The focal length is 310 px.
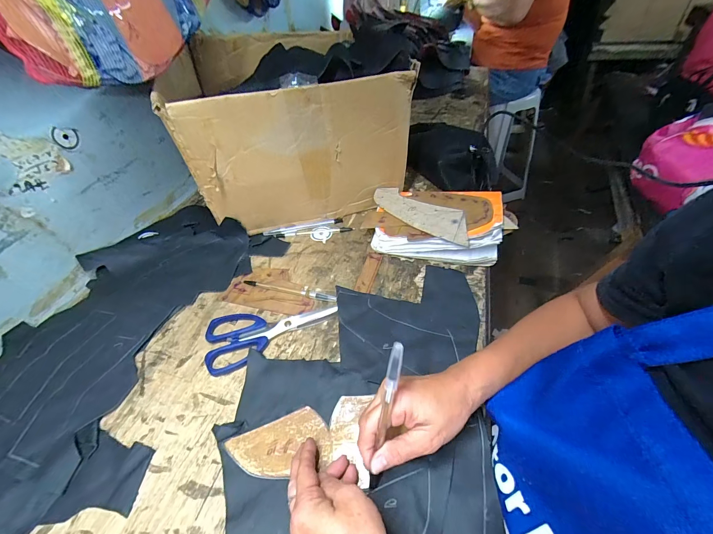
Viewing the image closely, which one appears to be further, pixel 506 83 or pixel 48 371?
pixel 506 83

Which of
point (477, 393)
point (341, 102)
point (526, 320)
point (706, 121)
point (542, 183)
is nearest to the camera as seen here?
point (477, 393)

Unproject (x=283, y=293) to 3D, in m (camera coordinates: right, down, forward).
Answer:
(-0.110, 0.040, 0.464)

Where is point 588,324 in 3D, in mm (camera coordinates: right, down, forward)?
(240, 60, 318)

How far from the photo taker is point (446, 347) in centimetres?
38.4

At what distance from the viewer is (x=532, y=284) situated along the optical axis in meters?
1.36

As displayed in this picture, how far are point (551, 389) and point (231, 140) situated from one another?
46.4cm

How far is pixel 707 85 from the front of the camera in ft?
2.90

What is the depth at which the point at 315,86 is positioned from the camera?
0.40 meters

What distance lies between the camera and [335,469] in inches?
11.46

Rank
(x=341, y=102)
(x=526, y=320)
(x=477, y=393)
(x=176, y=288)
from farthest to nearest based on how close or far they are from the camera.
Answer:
(x=176, y=288) > (x=341, y=102) > (x=526, y=320) > (x=477, y=393)

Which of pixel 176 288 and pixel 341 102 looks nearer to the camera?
pixel 341 102

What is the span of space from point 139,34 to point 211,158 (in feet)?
0.49

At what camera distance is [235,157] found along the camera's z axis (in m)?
0.44

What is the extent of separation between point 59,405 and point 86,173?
35.2 centimetres

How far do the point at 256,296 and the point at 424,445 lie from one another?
31.3cm

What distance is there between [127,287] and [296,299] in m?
0.27

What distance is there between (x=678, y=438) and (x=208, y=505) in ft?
1.22

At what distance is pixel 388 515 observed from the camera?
27.4cm

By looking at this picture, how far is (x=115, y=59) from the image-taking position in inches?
13.45

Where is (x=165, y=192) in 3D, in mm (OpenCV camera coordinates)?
(-394, -153, 633)

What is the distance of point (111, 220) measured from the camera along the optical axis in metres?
0.53
